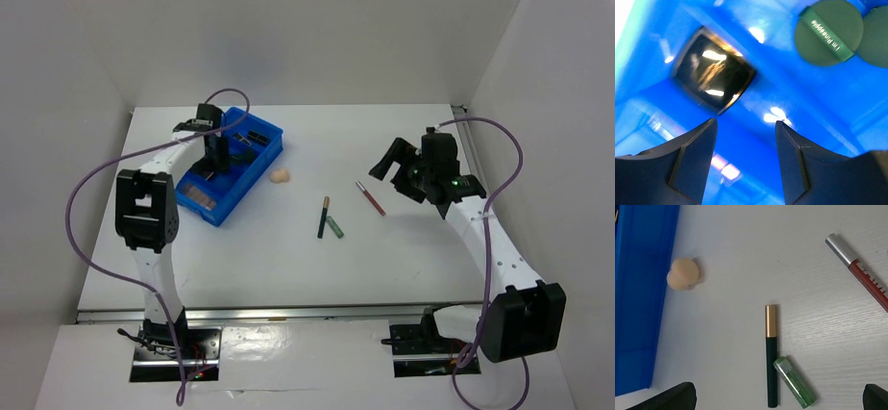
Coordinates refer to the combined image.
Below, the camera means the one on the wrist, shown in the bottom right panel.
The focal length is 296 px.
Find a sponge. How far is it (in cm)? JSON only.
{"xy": [683, 273], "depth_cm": 41.2}
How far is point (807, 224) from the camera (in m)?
0.328
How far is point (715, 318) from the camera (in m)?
0.426
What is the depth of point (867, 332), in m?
0.308
